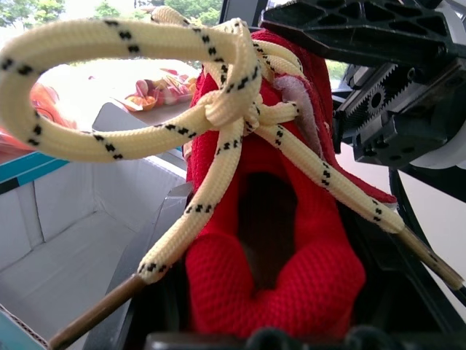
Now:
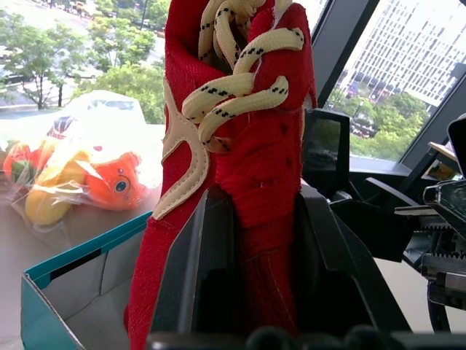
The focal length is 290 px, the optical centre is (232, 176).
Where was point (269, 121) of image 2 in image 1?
moved
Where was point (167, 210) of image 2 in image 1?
moved
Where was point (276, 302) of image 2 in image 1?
moved
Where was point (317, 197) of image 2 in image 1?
on the gripper
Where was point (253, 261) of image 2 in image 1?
moved
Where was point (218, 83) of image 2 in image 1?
moved
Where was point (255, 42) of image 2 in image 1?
moved
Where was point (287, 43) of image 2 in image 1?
moved
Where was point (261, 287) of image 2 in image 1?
moved
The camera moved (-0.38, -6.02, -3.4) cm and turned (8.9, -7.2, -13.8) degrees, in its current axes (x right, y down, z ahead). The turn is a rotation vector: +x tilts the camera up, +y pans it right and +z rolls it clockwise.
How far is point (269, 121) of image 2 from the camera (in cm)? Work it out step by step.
In image 1: it moved, so can't triangulate
Depth ≈ 7.4 cm
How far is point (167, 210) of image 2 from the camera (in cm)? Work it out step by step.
In image 1: it moved, so can't triangulate
Depth ≈ 10.9 cm
